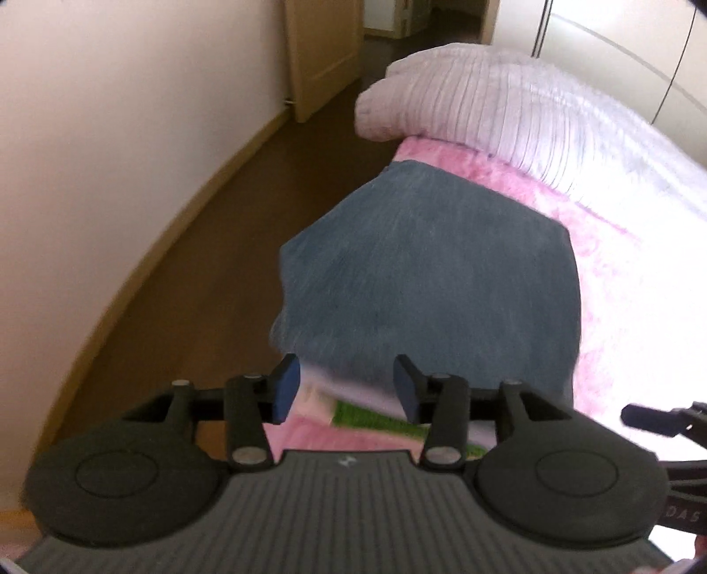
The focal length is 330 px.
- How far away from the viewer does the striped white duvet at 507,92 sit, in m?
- I'd say 0.568 metres.
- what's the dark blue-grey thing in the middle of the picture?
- it's a piece of dark blue-grey fabric, maybe a folded garment.
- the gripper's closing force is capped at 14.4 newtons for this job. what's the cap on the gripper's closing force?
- 14.4 newtons
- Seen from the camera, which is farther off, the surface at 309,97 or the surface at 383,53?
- The surface at 383,53 lies farther out.
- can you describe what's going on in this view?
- a black gripper is reaching toward a dark piece of fabric lying on a bed with pink bedding. a pale striped quilt is bunched up behind it, and there's a brown floor with a plain wall on the left. an open wooden door is visible at the back.
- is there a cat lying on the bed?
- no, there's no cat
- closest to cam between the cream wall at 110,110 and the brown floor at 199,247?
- the cream wall
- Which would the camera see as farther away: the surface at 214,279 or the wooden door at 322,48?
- I think the wooden door at 322,48.
